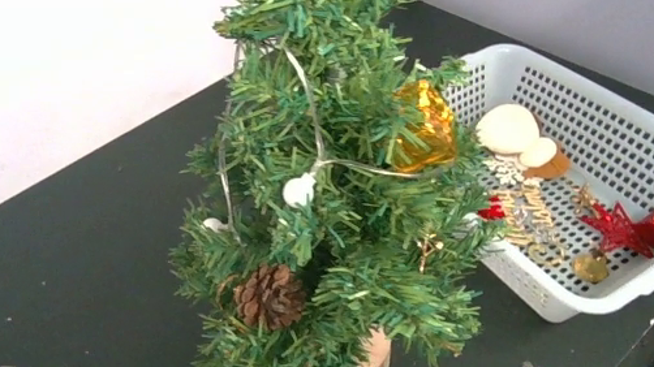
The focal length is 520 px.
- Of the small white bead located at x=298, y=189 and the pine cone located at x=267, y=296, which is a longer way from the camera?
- The pine cone
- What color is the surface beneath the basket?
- Black or very dark
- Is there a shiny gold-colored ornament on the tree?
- Yes, there is
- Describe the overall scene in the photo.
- A small artificial Christmas tree stands in the foreground, decorated with a thin wire string, white bulb-like pieces, a shiny gold ornament and a brown cone. To the right, a pale plastic basket with holes holds assorted decorations, including red and gold pieces. Both are on a dark surface in front of a light wall.
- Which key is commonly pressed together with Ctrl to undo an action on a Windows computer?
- The Z key
